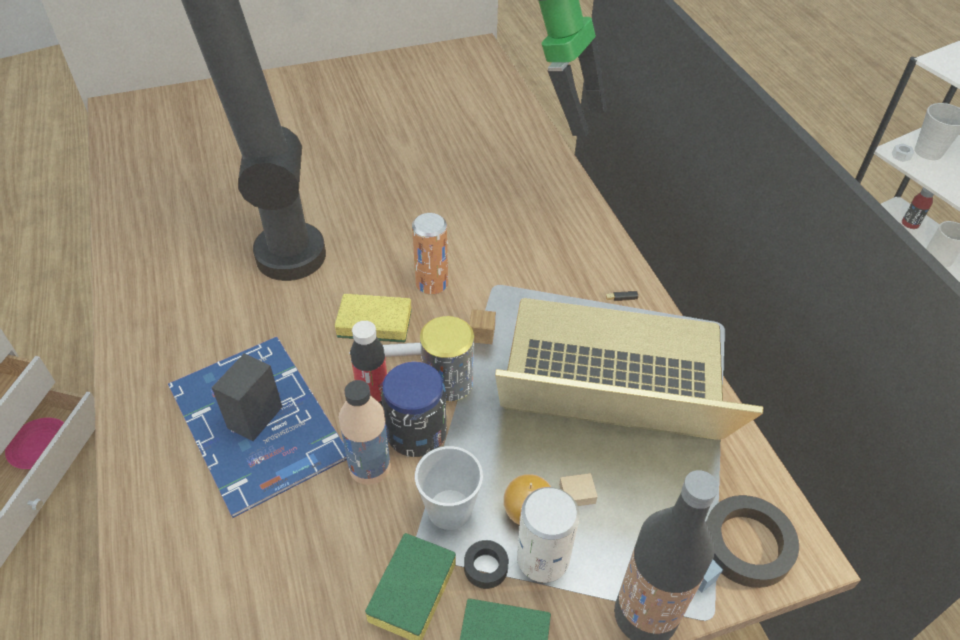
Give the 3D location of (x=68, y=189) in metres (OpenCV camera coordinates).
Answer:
(-1.441, -0.457, 2.814)

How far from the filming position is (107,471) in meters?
1.08

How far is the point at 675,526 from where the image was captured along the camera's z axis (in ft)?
2.53

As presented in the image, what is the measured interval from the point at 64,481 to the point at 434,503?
149.8 centimetres

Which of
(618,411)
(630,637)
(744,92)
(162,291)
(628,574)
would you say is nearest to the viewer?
(628,574)

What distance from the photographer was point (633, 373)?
1181mm

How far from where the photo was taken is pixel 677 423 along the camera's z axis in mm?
1062

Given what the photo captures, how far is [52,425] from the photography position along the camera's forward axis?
2.13 metres

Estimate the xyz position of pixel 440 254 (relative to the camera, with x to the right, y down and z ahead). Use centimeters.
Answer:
(-6.1, -10.1, 123.7)

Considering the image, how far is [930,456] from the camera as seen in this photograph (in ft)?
3.91

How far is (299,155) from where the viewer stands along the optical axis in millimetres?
1218

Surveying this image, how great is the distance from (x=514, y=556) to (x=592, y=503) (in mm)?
127

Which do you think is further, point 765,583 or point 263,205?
point 263,205

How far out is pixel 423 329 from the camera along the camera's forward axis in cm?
110.5

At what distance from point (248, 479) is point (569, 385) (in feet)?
1.47

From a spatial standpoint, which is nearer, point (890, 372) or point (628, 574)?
point (628, 574)

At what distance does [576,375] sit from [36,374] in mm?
1520

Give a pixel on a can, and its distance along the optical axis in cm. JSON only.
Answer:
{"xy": [547, 534], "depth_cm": 89.1}
